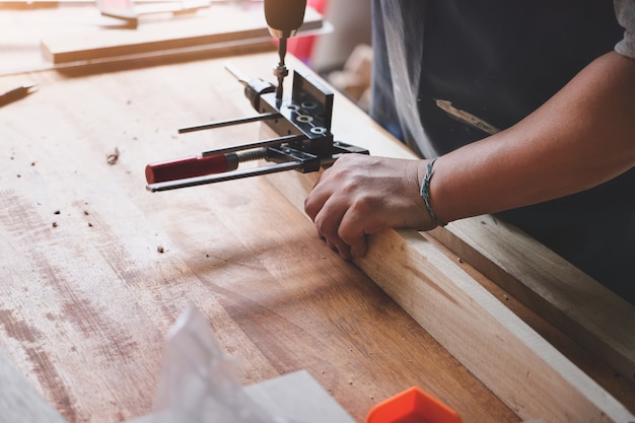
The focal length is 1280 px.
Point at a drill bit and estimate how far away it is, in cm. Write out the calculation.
Pixel: (281, 67)
Edges: (279, 99), (283, 39)
Span in the image = √((283 - 279)² + (99 - 39)²) = 60 px
Actual span ≈ 6.0 cm
Depth = focal length × actual span / span in the image = 1280 × 6.0 / 60 = 128.0 cm
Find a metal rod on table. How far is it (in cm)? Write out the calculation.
Pixel: (223, 178)
Edges: (146, 188), (300, 163)
Span in the image = √((300 - 146)² + (188 - 163)²) = 156 px
Actual span ≈ 14.4 cm
Depth = focal length × actual span / span in the image = 1280 × 14.4 / 156 = 118.2 cm
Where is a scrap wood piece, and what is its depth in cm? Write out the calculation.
Pixel: (168, 36)
Edges: (43, 52), (321, 17)
Span in the image = √((321 - 43)² + (52 - 17)²) = 280 px
Actual span ≈ 34.3 cm
Depth = focal length × actual span / span in the image = 1280 × 34.3 / 280 = 156.8 cm
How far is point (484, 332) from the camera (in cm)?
105.1
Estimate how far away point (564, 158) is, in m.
1.07
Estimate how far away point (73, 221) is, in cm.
120.7
